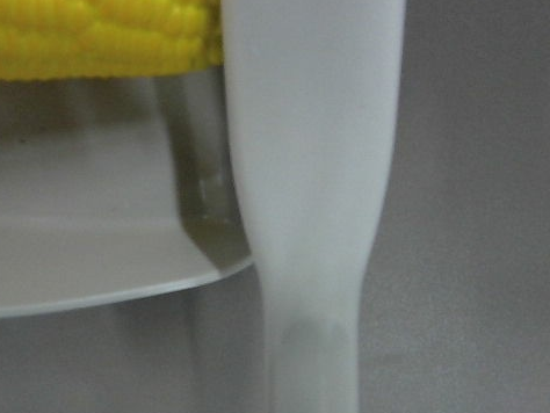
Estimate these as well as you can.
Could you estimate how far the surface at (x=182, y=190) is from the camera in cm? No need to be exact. 19 centimetres
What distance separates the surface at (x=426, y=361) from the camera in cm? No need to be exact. 22 centimetres
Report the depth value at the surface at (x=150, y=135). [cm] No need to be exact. 18 centimetres
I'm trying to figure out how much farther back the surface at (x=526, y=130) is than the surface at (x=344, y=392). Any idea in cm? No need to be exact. 6 centimetres
